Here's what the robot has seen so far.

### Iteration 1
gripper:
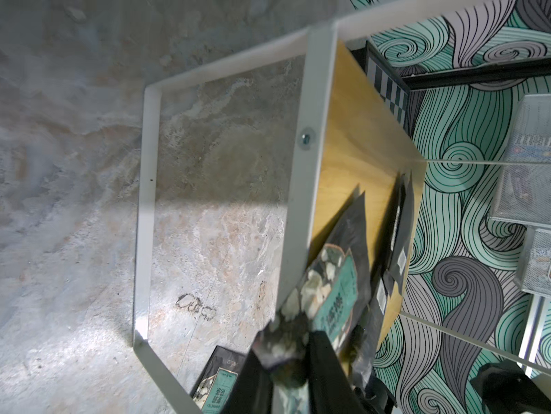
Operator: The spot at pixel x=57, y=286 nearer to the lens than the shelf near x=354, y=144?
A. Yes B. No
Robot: B
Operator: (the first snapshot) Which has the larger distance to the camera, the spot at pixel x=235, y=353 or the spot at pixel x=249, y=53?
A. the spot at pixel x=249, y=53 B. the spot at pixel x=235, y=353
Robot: B

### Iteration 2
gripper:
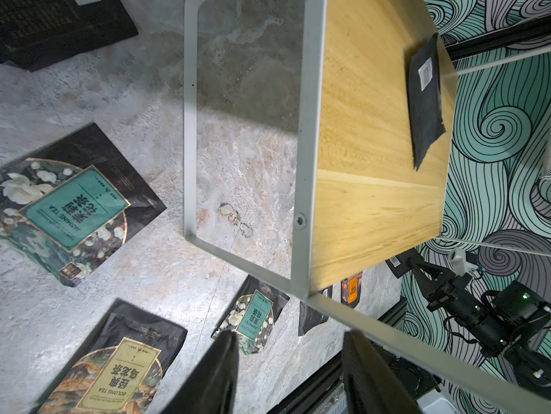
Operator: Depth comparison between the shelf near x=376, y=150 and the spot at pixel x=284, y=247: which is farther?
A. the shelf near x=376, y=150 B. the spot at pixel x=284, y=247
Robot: B
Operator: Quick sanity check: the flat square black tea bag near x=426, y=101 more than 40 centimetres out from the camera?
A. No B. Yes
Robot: A
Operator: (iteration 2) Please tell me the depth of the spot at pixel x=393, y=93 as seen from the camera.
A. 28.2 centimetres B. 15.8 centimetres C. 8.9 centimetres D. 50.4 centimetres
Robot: B
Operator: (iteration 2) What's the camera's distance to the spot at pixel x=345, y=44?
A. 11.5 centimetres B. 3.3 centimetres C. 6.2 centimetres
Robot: A

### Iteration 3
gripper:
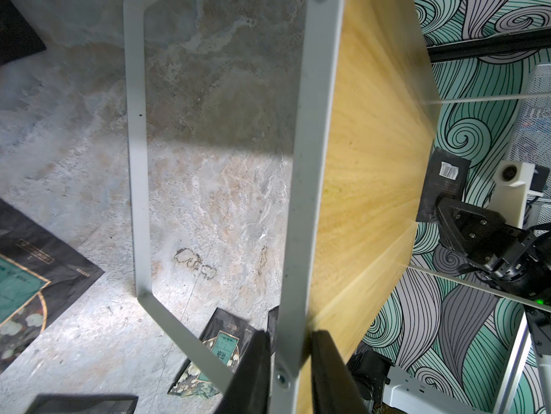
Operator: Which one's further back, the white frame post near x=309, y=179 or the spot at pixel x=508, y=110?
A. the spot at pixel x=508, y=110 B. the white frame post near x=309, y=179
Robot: A
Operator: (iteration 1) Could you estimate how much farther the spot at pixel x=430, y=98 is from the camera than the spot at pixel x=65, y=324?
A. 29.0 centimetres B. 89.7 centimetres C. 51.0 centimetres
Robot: C
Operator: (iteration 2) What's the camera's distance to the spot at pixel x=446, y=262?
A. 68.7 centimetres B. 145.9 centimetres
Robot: A

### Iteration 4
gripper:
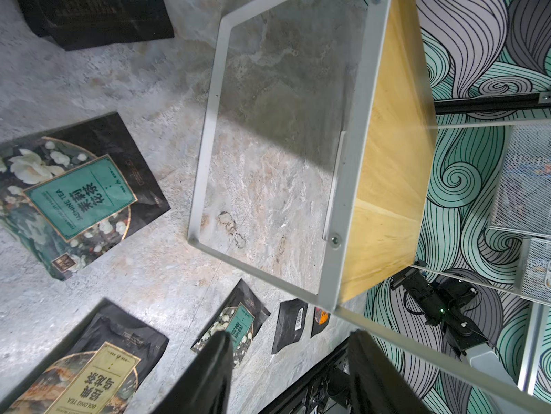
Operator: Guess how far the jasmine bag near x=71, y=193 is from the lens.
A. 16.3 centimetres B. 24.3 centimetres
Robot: A
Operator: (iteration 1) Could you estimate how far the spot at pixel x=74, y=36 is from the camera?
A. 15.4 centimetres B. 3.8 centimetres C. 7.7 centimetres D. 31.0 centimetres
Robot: A
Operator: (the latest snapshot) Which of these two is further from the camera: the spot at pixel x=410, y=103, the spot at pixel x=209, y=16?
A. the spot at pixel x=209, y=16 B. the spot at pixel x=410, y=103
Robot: A
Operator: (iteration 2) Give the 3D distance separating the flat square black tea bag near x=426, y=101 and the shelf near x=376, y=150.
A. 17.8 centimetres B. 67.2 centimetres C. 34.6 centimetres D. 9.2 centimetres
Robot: D
